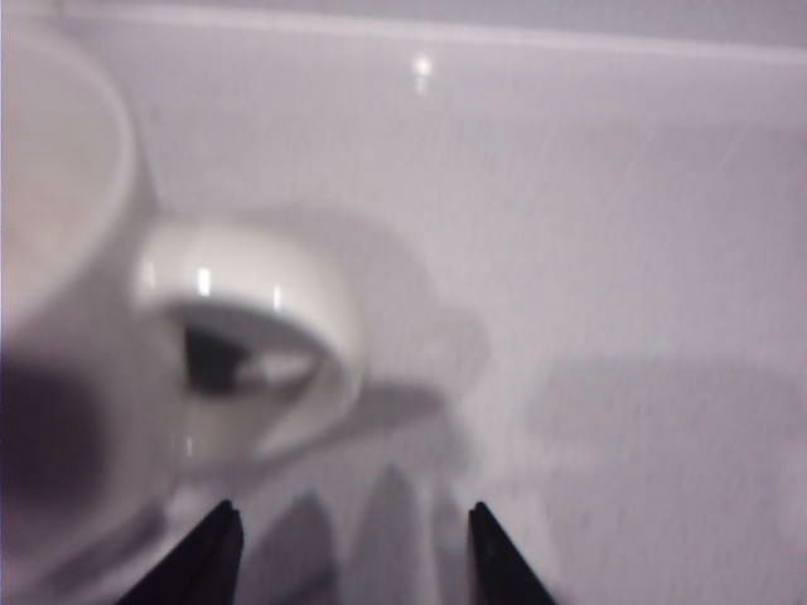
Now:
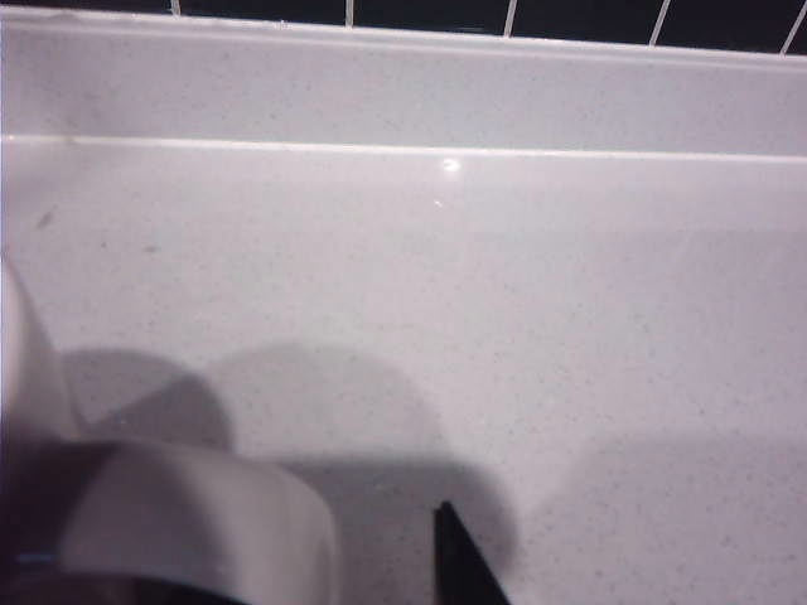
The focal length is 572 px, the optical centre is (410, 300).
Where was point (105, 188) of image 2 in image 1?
[103, 58]
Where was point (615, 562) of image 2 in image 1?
[569, 368]
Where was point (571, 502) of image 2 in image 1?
[536, 326]
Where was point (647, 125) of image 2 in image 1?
[622, 9]
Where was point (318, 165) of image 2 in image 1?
[307, 41]
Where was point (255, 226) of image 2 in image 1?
[252, 98]
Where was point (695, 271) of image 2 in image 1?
[655, 148]
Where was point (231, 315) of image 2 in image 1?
[239, 177]
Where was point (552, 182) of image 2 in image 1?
[531, 63]
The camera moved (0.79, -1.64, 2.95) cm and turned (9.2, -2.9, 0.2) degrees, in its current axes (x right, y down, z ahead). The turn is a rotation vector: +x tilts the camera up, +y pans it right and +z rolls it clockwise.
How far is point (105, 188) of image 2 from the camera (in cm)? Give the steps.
Match in image 1: (103, 58)
Lens distortion: small
Corrected for the turn = (103, 58) rotated by (-9.2, 2.9, -0.2) degrees = (153, 166)
Disparity in x = 153 - 105 = 48 px
Pixels from centre = 153 - 410 = -257 px
Depth = (focal length × move right - pixels from centre × move ahead) / disparity = (572 × 0.79 - (-257) × 2.95) / 48 = (451.88 - (-758.15)) / 48 = 1210.03 / 48 = 25.2 cm
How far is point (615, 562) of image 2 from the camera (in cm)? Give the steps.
Match in image 1: (569, 368)
Lens distortion: small
Corrected for the turn = (569, 368) rotated by (-9.2, 2.9, -0.2) degrees = (607, 465)
Disparity in y = 465 - 562 = -97 px
Pixels from centre = 465 - 300 = 165 px
Depth = (focal length × move down - pixels from centre × move ahead) / disparity = (572 × (-1.64) - 165 × 2.95) / (-97) = (-938.08 - 486.75) / (-97) = -1424.83 / (-97) = 14.7 cm
